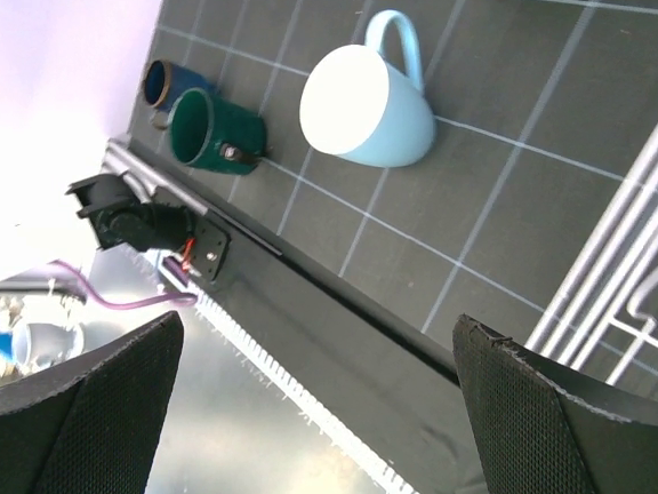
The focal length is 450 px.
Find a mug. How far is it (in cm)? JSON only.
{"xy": [364, 112], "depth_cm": 32.9}
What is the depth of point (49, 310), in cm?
93.6
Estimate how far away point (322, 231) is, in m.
0.486
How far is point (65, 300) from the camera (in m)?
0.904
